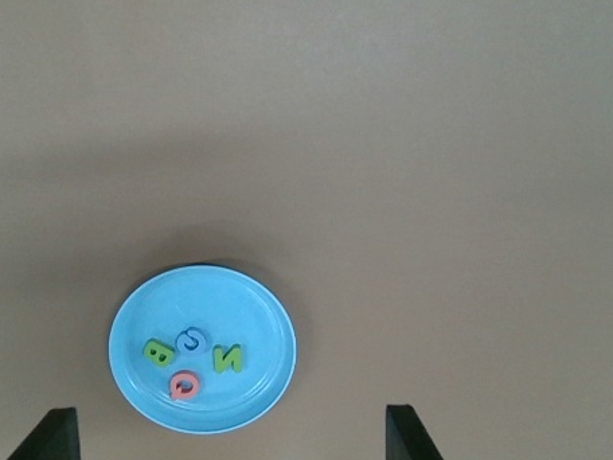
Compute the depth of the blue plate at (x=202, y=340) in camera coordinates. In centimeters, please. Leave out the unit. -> 56.3
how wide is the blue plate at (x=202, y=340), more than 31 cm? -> No.
